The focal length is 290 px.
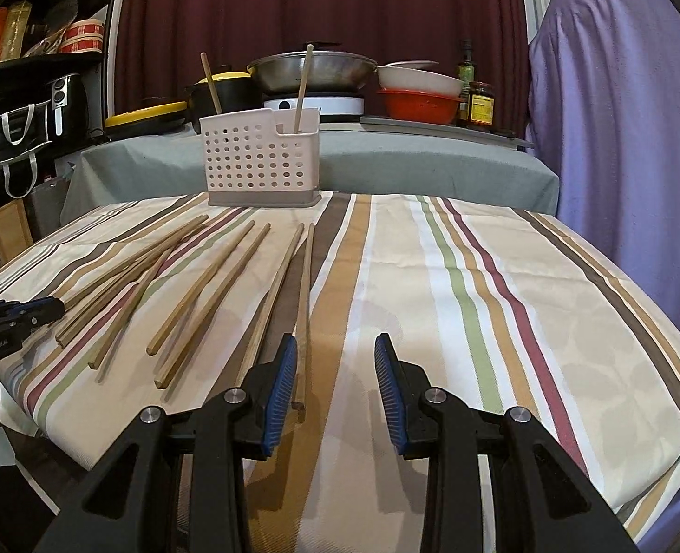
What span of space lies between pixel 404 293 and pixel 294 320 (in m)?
0.08

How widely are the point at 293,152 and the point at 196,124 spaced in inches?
19.84

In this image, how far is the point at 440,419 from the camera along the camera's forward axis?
69 millimetres

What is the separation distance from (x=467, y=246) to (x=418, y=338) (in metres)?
0.16

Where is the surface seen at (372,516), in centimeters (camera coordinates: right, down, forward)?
(1.3, 9.2, 8.1)

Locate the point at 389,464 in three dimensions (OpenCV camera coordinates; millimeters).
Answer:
(21, 80, 102)

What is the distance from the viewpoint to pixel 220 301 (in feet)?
0.65

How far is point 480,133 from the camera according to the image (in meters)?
0.53

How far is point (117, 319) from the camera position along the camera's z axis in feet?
0.55

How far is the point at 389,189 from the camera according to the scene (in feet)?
1.73

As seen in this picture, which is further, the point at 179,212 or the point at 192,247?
the point at 179,212

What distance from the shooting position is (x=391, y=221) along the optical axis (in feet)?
1.15

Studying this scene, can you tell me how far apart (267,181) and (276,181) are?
0.01 m

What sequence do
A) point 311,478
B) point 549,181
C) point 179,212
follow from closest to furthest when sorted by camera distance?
1. point 311,478
2. point 179,212
3. point 549,181

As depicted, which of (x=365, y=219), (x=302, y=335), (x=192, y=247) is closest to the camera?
(x=302, y=335)

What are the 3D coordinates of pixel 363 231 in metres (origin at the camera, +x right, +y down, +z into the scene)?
(0.027, -0.051, 0.322)

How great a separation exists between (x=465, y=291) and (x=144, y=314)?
25.1cm

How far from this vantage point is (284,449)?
107 mm

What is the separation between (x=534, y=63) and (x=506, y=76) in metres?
0.12

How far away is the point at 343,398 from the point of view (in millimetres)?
134

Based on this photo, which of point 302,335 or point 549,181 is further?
point 549,181

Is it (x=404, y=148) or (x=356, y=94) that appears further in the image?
(x=356, y=94)

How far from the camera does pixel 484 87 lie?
0.51 meters
